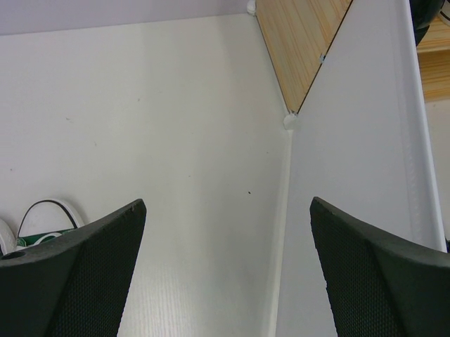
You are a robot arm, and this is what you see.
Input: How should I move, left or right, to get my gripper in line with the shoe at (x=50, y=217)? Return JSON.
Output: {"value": "left"}
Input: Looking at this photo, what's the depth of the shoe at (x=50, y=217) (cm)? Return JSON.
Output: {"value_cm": 38.5}
